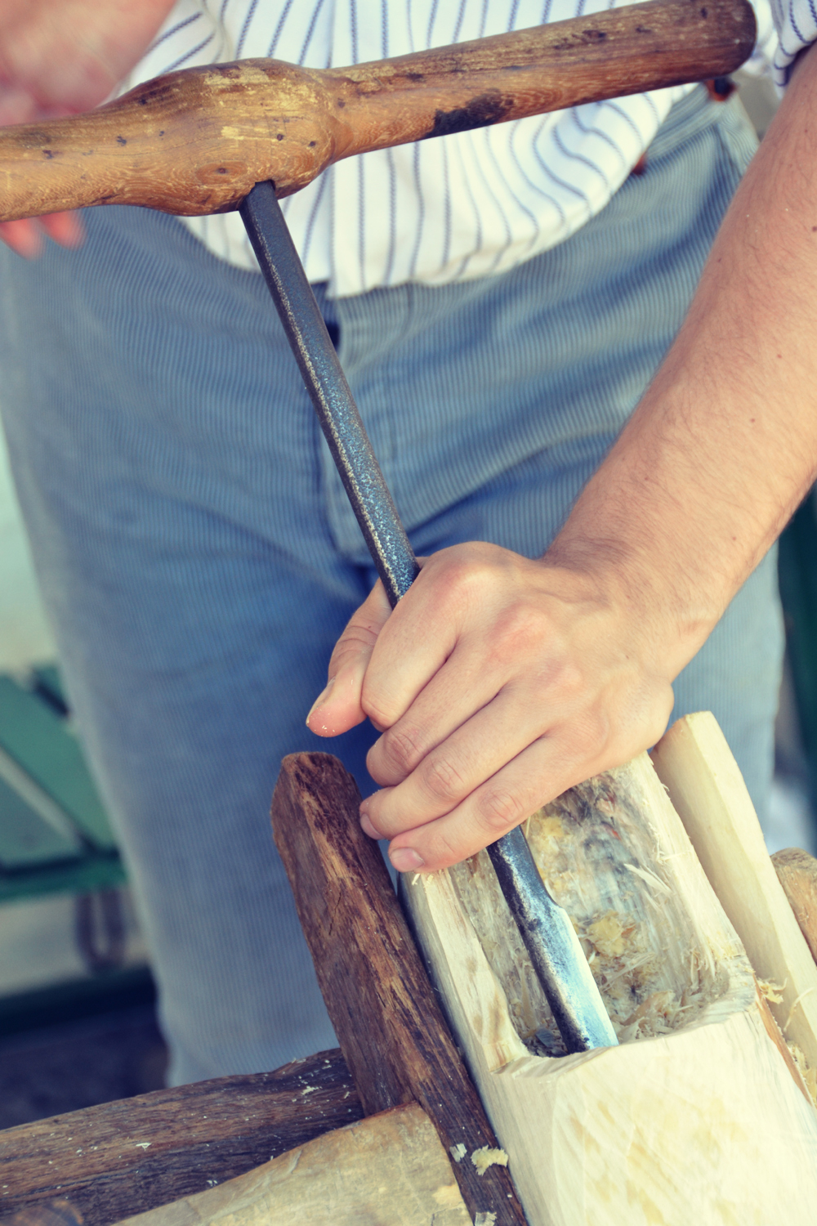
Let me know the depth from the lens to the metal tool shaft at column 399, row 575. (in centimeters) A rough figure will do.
Looks like 61 centimeters.
